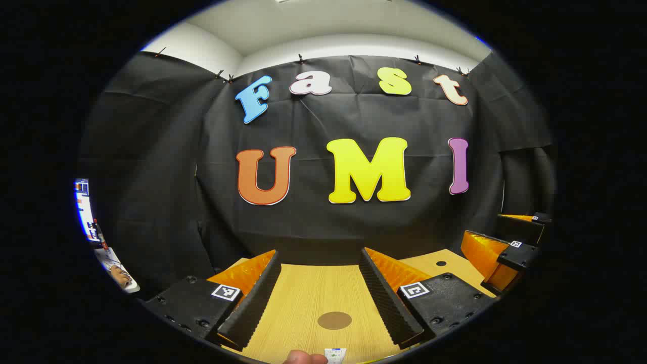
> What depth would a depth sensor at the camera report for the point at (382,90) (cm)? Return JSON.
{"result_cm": 61.4}
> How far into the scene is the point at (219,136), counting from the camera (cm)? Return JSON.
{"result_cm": 64.1}
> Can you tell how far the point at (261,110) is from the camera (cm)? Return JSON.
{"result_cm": 67.4}
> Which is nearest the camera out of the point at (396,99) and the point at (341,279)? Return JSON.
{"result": "point at (341,279)"}
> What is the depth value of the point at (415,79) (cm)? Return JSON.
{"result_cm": 61.0}
